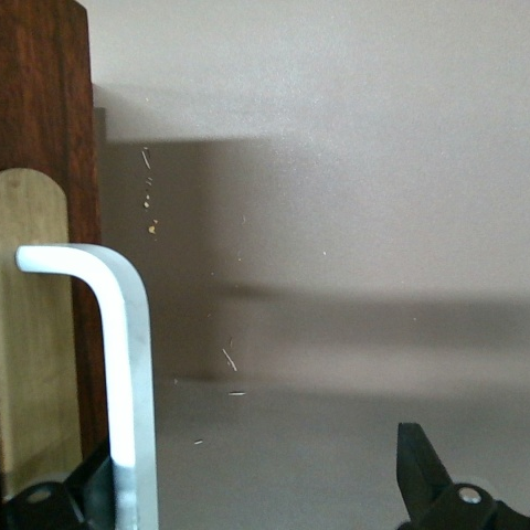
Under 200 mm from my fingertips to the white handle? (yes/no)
yes
